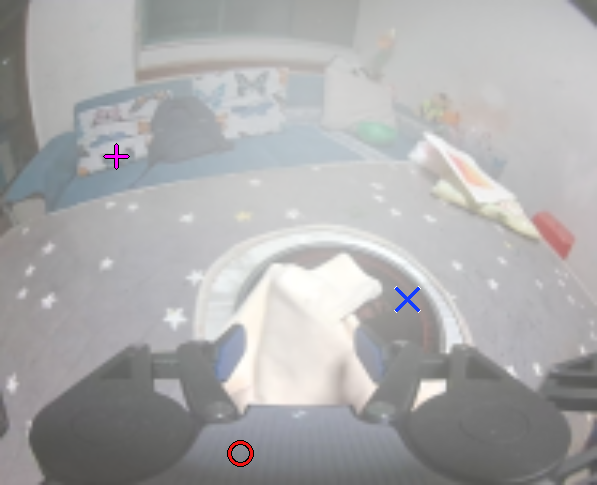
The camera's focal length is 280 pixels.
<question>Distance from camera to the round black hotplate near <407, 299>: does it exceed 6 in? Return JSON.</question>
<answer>{"result": true}</answer>
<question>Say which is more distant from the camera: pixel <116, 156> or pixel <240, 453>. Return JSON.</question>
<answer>{"result": "pixel <116, 156>"}</answer>
